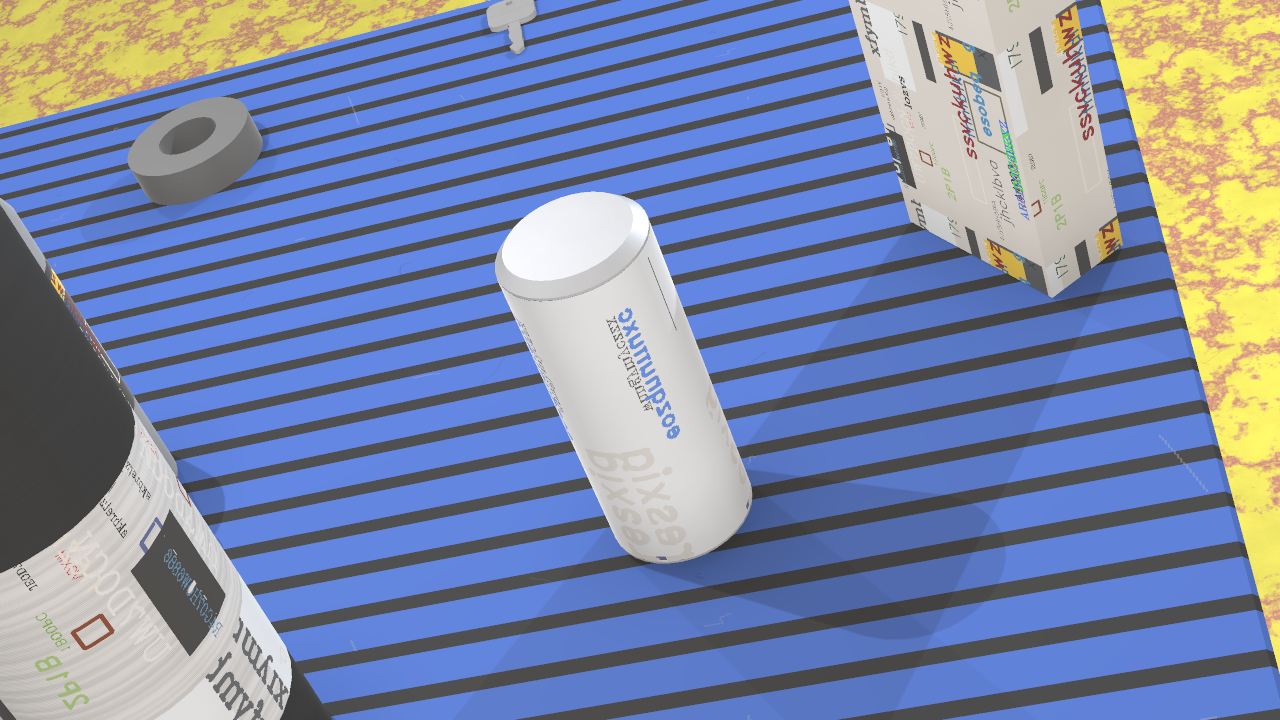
> Tell me the distance from the viewpoint to the can located at 625,374.
63.9 cm.
> Determine whether the spot at pixel 565,265 is positioned at a distance of less than 40 cm from the camera. Return a boolean.
False
> Looking at this photo, what's the depth of the spot at pixel 147,147?
101.8 cm.
> Depth order question: does the spot at pixel 870,102 come after the key located at 511,19 going away from the camera? Return a boolean.
False
> Estimate the distance that separates the can located at 625,374 and the key located at 511,19.
44.1 cm.
> Taking depth into account, what's the distance between the spot at pixel 86,606 and the spot at pixel 592,322?
17.7 cm.
